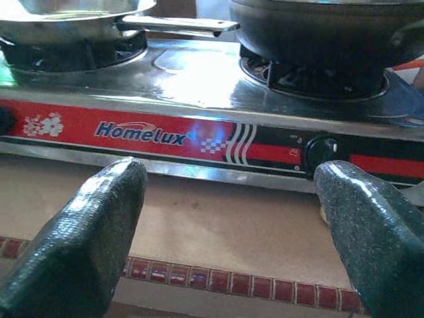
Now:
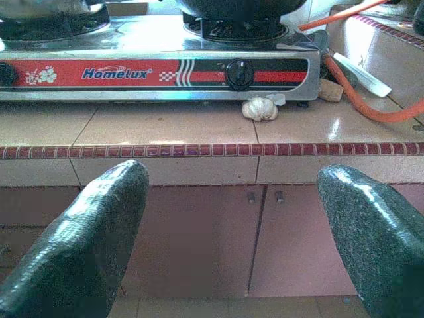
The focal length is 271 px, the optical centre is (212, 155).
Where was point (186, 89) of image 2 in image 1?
[239, 169]
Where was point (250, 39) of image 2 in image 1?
[338, 96]
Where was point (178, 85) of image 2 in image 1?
[228, 162]
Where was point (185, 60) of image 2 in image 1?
[243, 126]
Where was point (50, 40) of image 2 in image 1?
[68, 73]
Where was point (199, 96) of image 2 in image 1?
[258, 181]
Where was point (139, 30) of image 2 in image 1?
[182, 63]
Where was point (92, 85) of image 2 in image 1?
[107, 146]
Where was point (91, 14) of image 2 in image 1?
[123, 39]
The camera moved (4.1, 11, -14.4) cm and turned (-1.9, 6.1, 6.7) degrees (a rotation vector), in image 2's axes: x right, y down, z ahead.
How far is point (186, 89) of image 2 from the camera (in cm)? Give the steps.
In image 1: (239, 169)
Lens distortion: small
Without the rotation = (239, 169) rotated by (1.9, -6.1, -6.7) degrees = (211, 158)
Disparity in y = 158 - 89 = 69 px
Pixels from centre = 158 - 155 = 3 px
Depth = (focal length × move down - pixels from centre × move ahead) / disparity = (271 × 11 - 3 × (-14.4)) / 69 = (2981 - (-43.2)) / 69 = 3024.2 / 69 = 43.8 cm
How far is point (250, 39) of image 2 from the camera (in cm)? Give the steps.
In image 1: (338, 96)
Lens distortion: small
Without the rotation = (338, 96) rotated by (1.9, -6.1, -6.7) degrees = (298, 77)
Disparity in x = 298 - 250 = 48 px
Pixels from centre = 298 - 212 = 86 px
Depth = (focal length × move right - pixels from centre × move ahead) / disparity = (271 × 4.1 - 86 × (-14.4)) / 48 = (1111.1 - (-1238.4)) / 48 = 2349.5 / 48 = 48.9 cm
